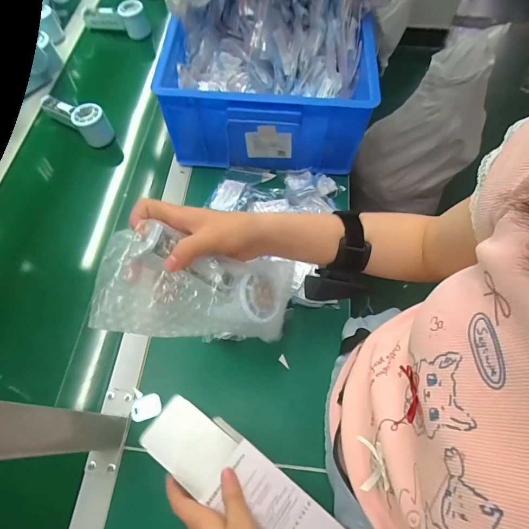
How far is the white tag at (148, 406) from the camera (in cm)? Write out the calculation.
Edge pixels: (131, 412), (161, 403)
Real span ≈ 4.4 cm
Span in the image = √((161 − 131)² + (412 − 403)²) = 31 px
Focal length ≈ 350 px
Distance = focal length × real span / span in the image = 350 × 4.4 / 31 = 49.7 cm
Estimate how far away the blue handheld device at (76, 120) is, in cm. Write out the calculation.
Edge pixels: (47, 95), (112, 142)
Real span ≈ 15.6 cm
Span in the image = √((112 − 47)² + (142 − 95)²) = 80 px
Distance = focal length × real span / span in the image = 350 × 15.6 / 80 = 68.2 cm
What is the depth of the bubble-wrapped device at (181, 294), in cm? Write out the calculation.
Edge pixels: (97, 270), (290, 297)
Real span ≈ 19.0 cm
Span in the image = √((290 − 97)² + (297 − 270)²) = 195 px
Distance = focal length × real span / span in the image = 350 × 19.0 / 195 = 34.1 cm
